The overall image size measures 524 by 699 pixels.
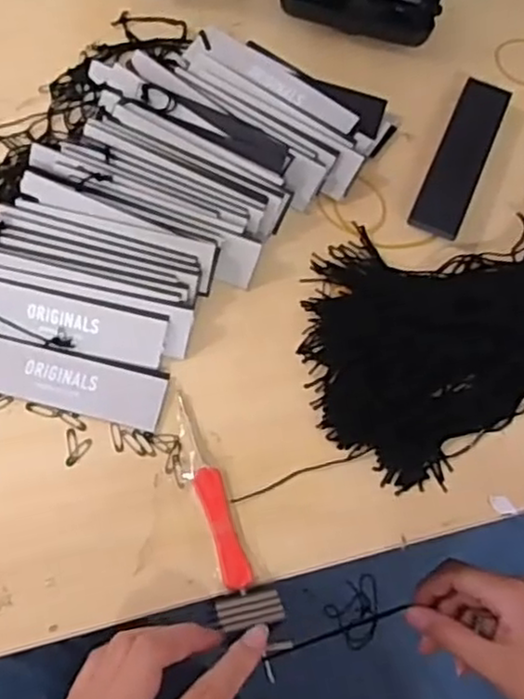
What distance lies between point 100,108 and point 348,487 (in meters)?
0.28

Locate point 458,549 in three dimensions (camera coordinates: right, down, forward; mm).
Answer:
(294, 309, 1102)

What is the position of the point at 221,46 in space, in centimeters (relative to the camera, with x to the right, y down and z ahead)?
(-3.1, -20.9, 47.8)

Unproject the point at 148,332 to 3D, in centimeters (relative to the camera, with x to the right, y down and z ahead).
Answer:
(-6.9, -1.0, 40.0)

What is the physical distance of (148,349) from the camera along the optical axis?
0.40 meters

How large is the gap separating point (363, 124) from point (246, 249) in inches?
5.14

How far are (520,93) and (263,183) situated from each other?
214mm

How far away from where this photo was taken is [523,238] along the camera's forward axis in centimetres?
46.4

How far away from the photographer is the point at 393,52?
512mm

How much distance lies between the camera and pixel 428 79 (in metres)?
0.50

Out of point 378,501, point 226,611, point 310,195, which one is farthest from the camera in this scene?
point 310,195

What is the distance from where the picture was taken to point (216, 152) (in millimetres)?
438

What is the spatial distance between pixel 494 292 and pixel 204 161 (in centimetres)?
19.6

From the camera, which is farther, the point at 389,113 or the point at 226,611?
the point at 389,113

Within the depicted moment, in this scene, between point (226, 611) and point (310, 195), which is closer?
point (226, 611)

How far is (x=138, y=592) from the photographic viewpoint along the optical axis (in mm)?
363

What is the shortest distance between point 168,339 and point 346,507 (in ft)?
0.45

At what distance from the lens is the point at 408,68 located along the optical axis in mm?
507

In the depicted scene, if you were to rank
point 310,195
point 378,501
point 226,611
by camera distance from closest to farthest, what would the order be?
point 226,611 < point 378,501 < point 310,195

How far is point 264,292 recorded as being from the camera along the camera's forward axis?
1.422 feet

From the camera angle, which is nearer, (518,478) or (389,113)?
(518,478)

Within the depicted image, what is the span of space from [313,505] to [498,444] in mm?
114

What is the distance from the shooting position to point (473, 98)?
0.49 m
